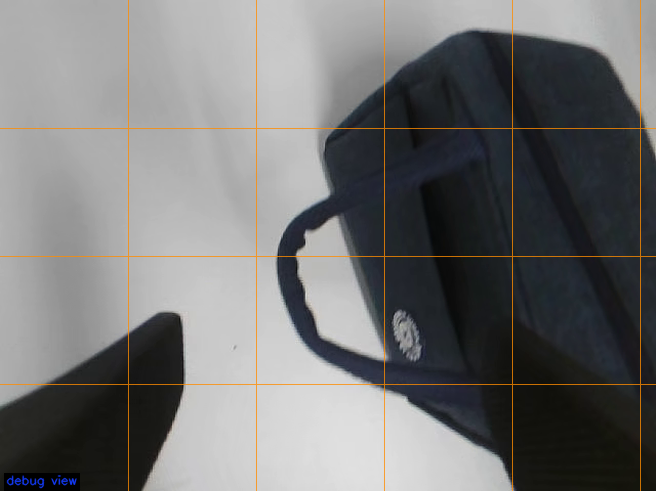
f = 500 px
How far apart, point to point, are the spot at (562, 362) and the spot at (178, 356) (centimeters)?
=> 8.0
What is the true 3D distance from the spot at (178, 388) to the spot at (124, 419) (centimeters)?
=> 2.7
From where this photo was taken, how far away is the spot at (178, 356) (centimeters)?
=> 11.4
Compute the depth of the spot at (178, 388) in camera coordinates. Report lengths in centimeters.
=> 11.5
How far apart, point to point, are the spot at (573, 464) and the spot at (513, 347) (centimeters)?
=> 2.6
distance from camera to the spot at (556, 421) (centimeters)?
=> 8.7
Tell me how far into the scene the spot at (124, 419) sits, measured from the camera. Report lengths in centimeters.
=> 8.7
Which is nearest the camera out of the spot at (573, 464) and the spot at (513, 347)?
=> spot at (573, 464)
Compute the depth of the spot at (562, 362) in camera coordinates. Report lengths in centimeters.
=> 9.6
